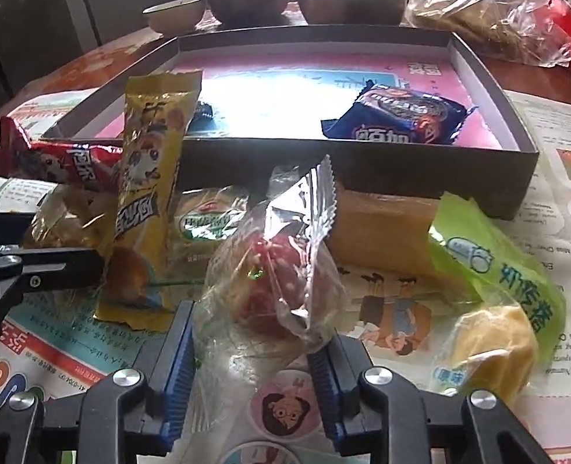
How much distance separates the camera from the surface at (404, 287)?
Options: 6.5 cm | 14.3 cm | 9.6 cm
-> 14.3 cm
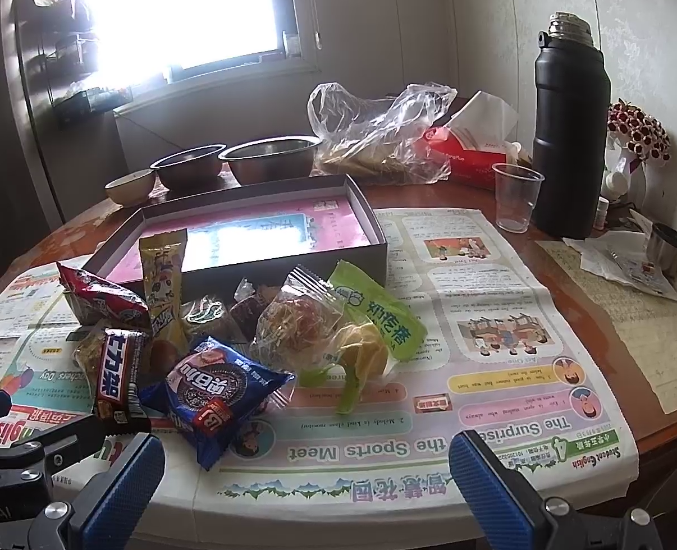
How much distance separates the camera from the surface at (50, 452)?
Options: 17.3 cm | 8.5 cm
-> 8.5 cm
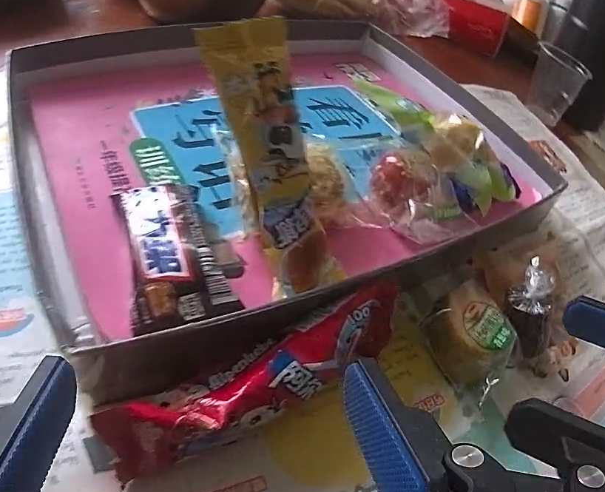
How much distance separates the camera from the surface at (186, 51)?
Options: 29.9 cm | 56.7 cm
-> 29.9 cm
